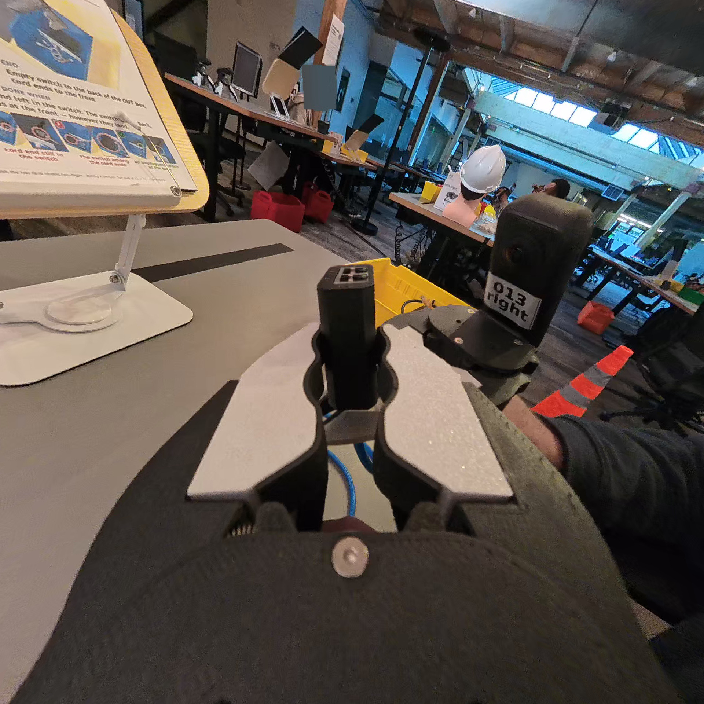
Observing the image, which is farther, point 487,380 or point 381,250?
point 381,250

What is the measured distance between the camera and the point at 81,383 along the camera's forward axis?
318 millimetres

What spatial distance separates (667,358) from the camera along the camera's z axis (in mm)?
2013

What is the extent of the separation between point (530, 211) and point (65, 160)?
1.329ft

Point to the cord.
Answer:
(348, 483)

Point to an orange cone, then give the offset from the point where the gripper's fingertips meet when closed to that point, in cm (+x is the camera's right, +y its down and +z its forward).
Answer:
(582, 384), offset (95.4, 14.6, 107.9)

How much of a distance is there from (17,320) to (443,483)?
1.636 feet

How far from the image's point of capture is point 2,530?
0.214 meters

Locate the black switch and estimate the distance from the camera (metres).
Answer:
(345, 324), 0.110 metres

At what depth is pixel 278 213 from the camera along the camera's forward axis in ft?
8.824

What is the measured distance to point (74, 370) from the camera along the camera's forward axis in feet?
1.077

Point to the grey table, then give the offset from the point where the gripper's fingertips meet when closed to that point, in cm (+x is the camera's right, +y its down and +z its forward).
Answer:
(114,419), offset (-24.3, 7.9, 15.9)

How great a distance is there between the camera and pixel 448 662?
0.039 m

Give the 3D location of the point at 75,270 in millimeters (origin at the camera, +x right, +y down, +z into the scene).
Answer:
(-426, -126, 454)

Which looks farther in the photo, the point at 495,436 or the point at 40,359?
the point at 40,359

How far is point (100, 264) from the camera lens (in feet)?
1.591

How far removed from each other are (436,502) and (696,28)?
4.681 m

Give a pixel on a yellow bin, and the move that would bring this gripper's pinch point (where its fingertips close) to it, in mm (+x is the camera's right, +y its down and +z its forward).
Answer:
[403, 289], offset (117, -130, 526)

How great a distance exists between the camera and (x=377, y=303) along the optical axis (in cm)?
47.9

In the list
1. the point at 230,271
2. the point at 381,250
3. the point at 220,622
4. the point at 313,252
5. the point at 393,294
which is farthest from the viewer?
the point at 381,250

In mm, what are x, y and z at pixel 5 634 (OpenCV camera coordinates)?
(-212, 173, 181)

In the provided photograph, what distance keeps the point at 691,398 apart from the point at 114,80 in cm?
285.3
